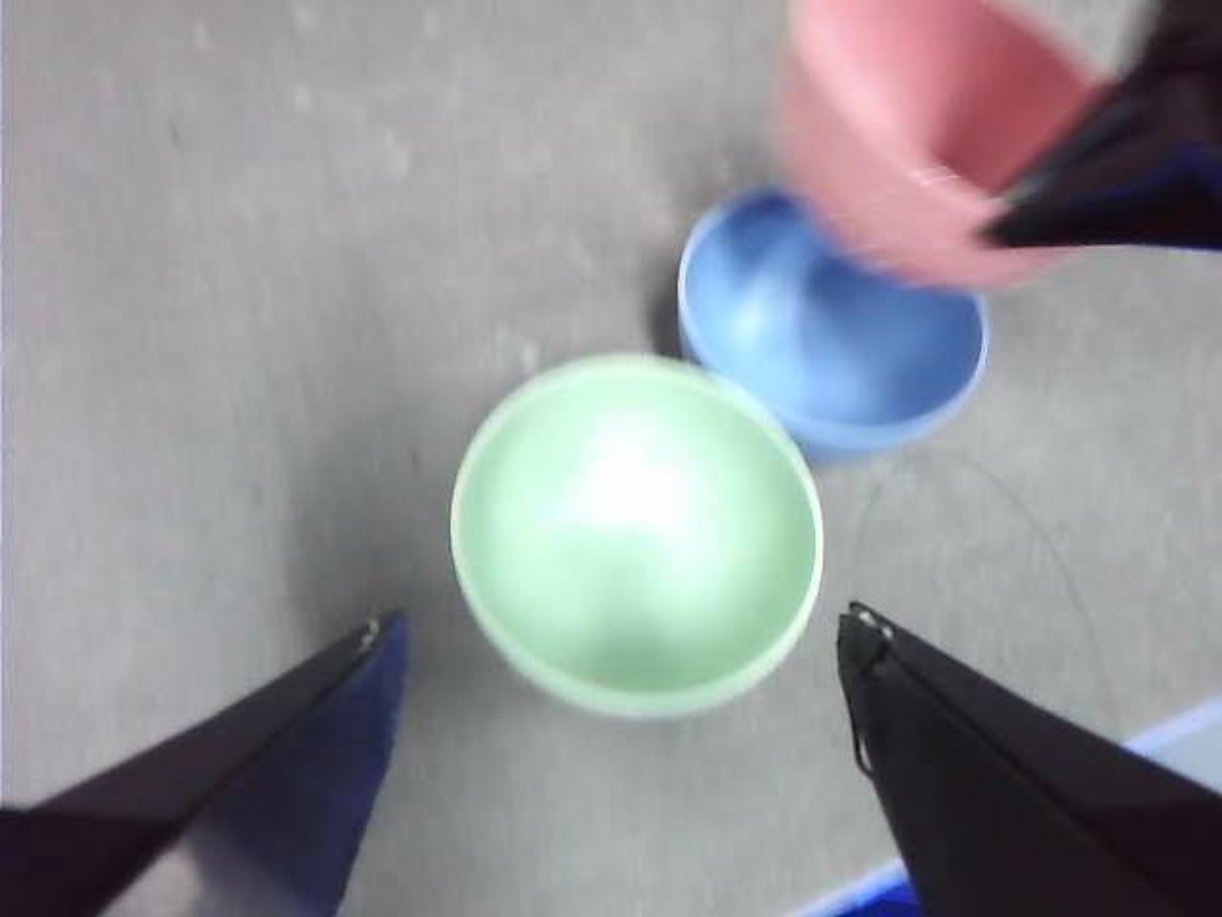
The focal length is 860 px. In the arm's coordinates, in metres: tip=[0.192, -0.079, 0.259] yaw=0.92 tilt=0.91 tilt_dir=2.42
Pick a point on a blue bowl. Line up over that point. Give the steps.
Blue bowl: at (860, 358)
Where the gripper would land: (568, 858)
Gap right in the picture ≈ 0.146 m
Gap up in the picture ≈ 0.241 m
Picture right, in the arm's axes = (cos(yaw), sin(yaw)) = (cos(0.92), sin(0.92)) = (0.606, 0.796)
Picture up, in the arm's axes = (-sin(yaw), cos(yaw)) = (-0.796, 0.606)
Move = gap right * picture right + gap up * picture up = 0.146 * (0.606, 0.796) + 0.241 * (-0.796, 0.606) = (-0.103, 0.262) m
Target = tip + move = (0.192, -0.079) + (-0.103, 0.262) = (0.089, 0.183) m
Length of the move = sqrt((-0.103)^2 + 0.262^2) = 0.282 m
Lined up already (within 0.02 m)? 0.282 >= 0.02, so no
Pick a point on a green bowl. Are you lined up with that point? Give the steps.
Green bowl: at (638, 526)
Where the gripper would land: (568, 858)
Gap right in the picture ≈ 0.028 m
Gap up in the picture ≈ 0.141 m
Picture right, in the arm's axes = (cos(yaw), sin(yaw)) = (cos(0.92), sin(0.92)) = (0.606, 0.796)
Picture up, in the arm's axes = (-sin(yaw), cos(yaw)) = (-0.796, 0.606)
Move = gap right * picture right + gap up * picture up = 0.028 * (0.606, 0.796) + 0.141 * (-0.796, 0.606) = (-0.095, 0.108) m
Target = tip + move = (0.192, -0.079) + (-0.095, 0.108) = (0.097, 0.029) m
Length of the move = sqrt((-0.095)^2 + 0.108^2) = 0.144 m
Lined up (within 0.02 m)? 0.144 >= 0.02, so no
